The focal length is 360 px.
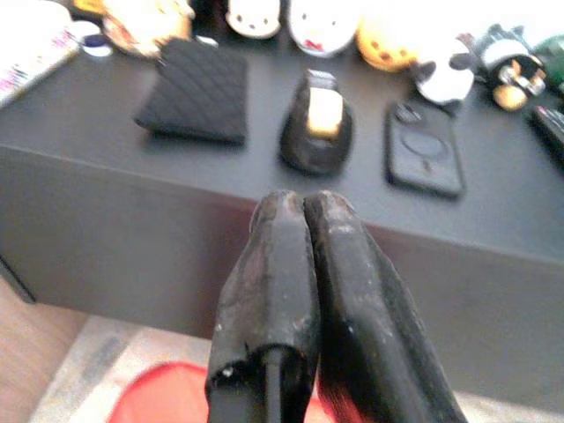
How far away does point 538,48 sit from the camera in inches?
21.11

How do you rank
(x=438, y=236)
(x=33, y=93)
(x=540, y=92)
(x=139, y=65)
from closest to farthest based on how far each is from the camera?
(x=438, y=236) → (x=33, y=93) → (x=139, y=65) → (x=540, y=92)

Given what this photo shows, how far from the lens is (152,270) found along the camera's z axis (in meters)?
0.415

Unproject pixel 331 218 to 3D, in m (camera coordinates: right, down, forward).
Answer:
(0.011, 0.003, 0.074)

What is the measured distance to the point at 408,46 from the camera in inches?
18.31

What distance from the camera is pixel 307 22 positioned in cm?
46.6

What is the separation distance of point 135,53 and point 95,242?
231 millimetres

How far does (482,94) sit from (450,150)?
17.8 cm

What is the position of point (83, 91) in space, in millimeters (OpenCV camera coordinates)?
(-207, -121, 374)

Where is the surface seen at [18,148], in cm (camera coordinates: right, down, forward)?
(-22.5, -4.9, 30.6)

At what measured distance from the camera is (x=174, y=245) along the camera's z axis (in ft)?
1.205

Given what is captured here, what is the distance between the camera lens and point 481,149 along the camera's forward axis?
1.288ft

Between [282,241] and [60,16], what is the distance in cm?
45.4

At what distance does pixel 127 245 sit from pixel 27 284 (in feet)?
0.776

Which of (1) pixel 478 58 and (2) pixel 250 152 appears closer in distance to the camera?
(2) pixel 250 152

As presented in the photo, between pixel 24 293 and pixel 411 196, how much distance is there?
1.807 ft

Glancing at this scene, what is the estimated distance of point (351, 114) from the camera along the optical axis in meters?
0.320

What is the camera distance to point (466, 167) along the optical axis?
1.201ft

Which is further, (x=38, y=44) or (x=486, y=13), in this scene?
(x=486, y=13)

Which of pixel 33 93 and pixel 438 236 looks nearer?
pixel 438 236

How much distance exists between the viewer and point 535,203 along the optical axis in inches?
13.45

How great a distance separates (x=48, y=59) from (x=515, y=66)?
1.837 ft

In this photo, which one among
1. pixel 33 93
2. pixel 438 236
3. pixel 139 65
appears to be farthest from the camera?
pixel 139 65
